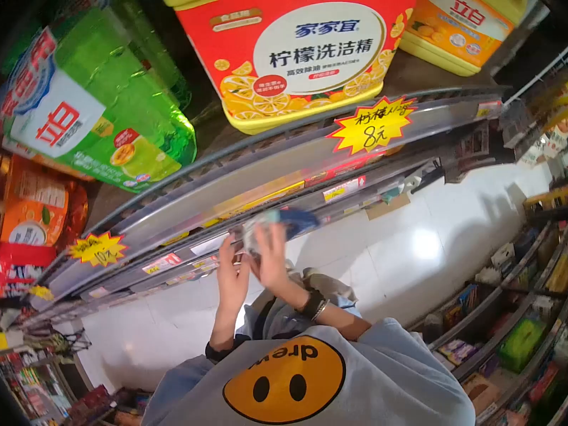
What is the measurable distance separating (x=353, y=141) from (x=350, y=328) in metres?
0.34

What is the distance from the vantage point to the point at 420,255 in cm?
139.8

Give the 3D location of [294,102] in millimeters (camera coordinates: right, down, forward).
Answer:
(7, -80, 144)

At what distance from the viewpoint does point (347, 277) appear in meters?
1.40

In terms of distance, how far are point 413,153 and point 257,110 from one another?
1.348ft

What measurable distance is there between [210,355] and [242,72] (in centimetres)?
42.6

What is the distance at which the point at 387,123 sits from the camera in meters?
0.20

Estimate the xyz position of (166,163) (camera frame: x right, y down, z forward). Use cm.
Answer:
(-10.5, -4.5, 17.3)

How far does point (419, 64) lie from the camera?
21.3 centimetres

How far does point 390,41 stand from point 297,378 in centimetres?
35.8

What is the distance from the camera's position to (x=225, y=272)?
37.5 cm

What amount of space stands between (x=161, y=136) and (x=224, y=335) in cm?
34.4

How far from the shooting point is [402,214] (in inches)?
56.16

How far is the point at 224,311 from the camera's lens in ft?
1.16

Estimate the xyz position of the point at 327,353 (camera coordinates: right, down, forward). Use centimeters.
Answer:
(6.0, 19.8, 25.9)

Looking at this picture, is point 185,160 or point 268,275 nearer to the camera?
point 185,160

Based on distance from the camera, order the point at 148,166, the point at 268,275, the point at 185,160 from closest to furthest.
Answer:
the point at 148,166, the point at 185,160, the point at 268,275

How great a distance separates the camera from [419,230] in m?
1.40

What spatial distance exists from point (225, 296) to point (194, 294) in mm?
1307

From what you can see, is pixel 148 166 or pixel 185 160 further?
pixel 185 160

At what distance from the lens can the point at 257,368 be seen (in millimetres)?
259

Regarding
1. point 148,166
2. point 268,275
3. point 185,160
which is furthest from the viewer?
point 268,275
